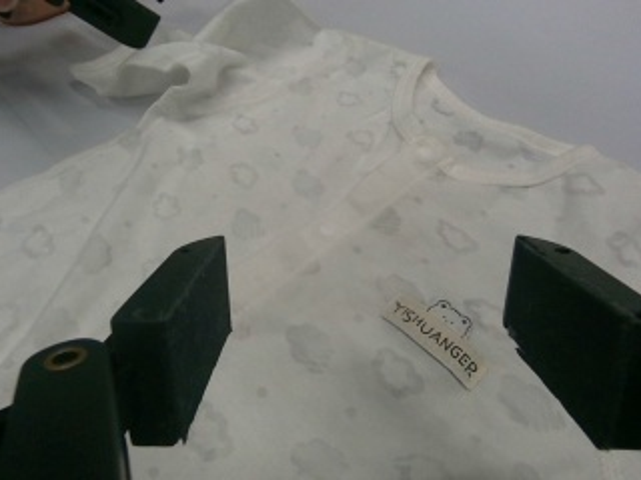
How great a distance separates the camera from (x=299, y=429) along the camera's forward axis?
0.142 metres

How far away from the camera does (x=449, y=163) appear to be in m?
0.211

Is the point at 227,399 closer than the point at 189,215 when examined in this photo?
Yes

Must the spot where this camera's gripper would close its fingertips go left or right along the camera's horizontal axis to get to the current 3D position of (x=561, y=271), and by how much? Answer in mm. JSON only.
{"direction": "right", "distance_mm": 35}

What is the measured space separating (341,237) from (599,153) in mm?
132

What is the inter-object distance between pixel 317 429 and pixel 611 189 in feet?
0.528

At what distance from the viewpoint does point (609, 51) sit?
10.69 inches

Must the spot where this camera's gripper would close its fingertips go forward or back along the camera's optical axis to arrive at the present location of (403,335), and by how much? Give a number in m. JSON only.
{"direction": "forward", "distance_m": 0.046}

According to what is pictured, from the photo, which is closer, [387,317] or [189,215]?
[387,317]

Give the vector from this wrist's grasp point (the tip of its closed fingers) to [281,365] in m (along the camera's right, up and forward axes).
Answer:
(-0.024, -0.036, 0.042)

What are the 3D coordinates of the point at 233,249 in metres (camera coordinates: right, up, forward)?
(-0.037, -0.004, 0.188)

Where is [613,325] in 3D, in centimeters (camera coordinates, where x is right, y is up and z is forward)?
(4.7, -1.4, 6.9)

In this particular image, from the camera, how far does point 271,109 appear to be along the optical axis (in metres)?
0.246

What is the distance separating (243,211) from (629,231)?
0.165m

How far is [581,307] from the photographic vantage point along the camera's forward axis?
2.97 inches

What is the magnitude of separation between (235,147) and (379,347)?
0.431 ft

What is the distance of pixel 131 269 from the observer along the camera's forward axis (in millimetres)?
185

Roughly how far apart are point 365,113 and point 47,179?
0.170m

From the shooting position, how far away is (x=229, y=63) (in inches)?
11.20

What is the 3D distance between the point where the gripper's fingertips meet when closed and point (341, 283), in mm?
61

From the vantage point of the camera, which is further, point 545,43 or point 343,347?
point 545,43

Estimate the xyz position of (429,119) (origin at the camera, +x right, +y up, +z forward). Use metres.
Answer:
(0.060, 0.066, 0.236)

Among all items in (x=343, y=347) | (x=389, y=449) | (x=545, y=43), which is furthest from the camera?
(x=545, y=43)

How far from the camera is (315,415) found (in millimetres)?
144

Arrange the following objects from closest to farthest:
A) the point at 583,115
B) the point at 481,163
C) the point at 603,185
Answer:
the point at 603,185 < the point at 481,163 < the point at 583,115

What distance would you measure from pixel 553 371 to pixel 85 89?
0.308 meters

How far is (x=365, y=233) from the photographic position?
0.613 feet
